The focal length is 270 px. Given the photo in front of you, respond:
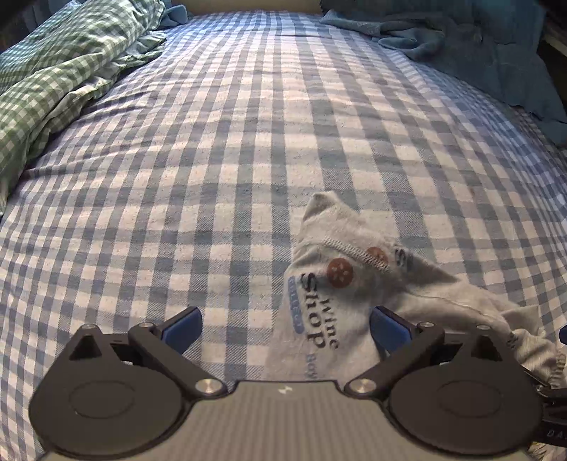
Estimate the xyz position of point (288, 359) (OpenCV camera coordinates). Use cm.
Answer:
(0.1, 5.9, 12.8)

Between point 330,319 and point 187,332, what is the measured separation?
75 millimetres

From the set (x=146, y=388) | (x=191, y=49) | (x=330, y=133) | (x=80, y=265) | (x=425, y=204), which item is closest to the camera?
(x=146, y=388)

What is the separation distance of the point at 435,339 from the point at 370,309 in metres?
0.073

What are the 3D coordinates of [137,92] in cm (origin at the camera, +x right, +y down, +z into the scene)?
(-23.3, -24.2, 31.2)

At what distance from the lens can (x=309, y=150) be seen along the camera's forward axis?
9.98 inches

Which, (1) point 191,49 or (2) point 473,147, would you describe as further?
(1) point 191,49

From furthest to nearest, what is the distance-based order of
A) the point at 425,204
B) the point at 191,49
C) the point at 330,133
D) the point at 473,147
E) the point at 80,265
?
the point at 191,49 → the point at 473,147 → the point at 330,133 → the point at 425,204 → the point at 80,265

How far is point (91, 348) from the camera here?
72mm

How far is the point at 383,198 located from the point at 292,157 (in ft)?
0.314

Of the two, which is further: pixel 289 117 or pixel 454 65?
pixel 454 65

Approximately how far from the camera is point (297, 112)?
0.288 m

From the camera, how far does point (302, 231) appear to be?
0.184m

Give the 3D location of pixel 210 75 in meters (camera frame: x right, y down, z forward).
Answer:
(-0.119, -0.268, 0.338)

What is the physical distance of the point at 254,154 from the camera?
0.246 metres

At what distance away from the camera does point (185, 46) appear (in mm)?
421

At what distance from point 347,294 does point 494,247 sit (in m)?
0.199

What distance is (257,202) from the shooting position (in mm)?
216

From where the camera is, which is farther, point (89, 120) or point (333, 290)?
point (89, 120)

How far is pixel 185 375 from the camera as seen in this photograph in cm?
6.2

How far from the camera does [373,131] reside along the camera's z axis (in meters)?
0.282

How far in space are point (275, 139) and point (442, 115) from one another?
293 millimetres

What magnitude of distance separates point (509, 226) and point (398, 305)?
224mm
